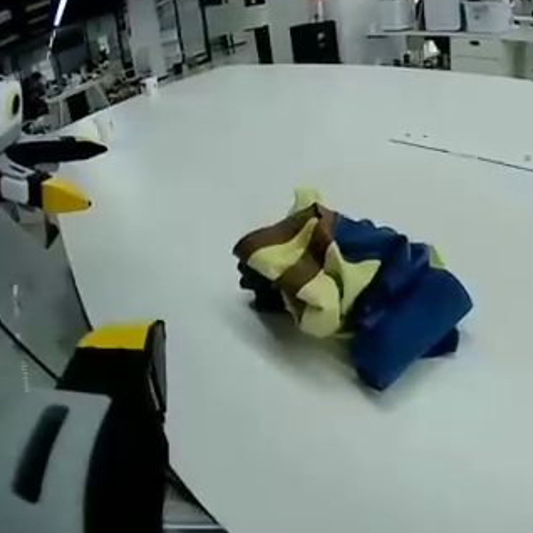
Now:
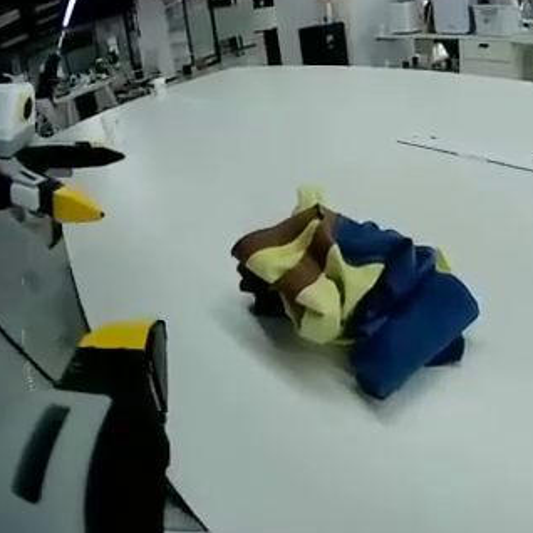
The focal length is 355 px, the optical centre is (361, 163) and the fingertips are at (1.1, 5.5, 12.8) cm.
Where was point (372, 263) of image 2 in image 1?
[369, 260]
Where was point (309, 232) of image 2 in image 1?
[308, 230]
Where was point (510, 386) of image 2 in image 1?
[504, 377]
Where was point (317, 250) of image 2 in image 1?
[316, 248]
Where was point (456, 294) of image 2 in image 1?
[450, 288]
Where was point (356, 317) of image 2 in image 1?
[354, 312]
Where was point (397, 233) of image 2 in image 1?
[392, 230]
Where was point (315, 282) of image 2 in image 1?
[315, 278]
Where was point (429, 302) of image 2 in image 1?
[425, 296]
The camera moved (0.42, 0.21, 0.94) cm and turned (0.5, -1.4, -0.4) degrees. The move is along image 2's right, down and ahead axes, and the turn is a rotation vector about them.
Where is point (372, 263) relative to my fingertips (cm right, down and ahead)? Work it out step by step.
Same point in image 1: (369, 260)
Lens distortion: small
With the camera's turn undone = (369, 260) rotated by (-0.5, 1.4, 0.4) degrees = (377, 264)
Parallax in x = 377 - 372 = 5 px, too small to triangulate
Depth ≈ 26.6 cm
Right of the camera ≈ 0.9 cm
Down from the camera ≈ 7.7 cm
From the fingertips = (right, down, depth) - fingertips = (0.9, 7.7, 26.6) - (1.1, 5.5, 12.8) = (-0.2, 2.2, 13.8) cm
Between the fingers? no
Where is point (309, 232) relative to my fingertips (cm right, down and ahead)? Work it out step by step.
Same point in image 1: (308, 230)
Lens distortion: small
With the camera's turn undone = (308, 230) rotated by (-0.5, 1.4, 0.4) degrees = (316, 233)
Parallax in x = 316 - 309 = 7 px, too small to triangulate
Depth ≈ 28.4 cm
Right of the camera = (x - centre x) · depth / focal length = (309 - 361) · 28.4 / 355 = -4.2 cm
Down from the camera = (y - centre y) · depth / focal length = (232 - 163) · 28.4 / 355 = 5.5 cm
From the fingertips = (right, down, depth) - fingertips = (-4.2, 5.5, 28.4) - (1.1, 5.5, 12.8) = (-5.3, 0.0, 15.6) cm
Between the fingers? no
